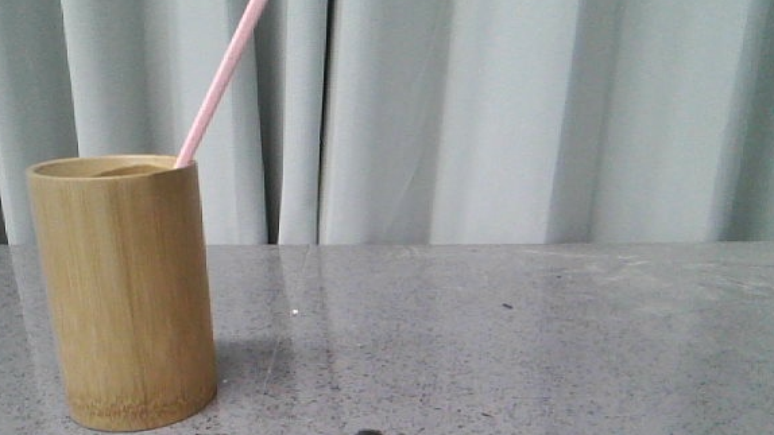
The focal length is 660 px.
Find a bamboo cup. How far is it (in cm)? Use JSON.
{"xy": [124, 294], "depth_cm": 31.3}
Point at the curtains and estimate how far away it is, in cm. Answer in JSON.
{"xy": [484, 117], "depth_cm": 67.1}
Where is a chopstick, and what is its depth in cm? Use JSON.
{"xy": [221, 80], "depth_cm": 32.7}
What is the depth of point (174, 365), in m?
0.336
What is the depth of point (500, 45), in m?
0.642
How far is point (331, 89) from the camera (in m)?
0.647
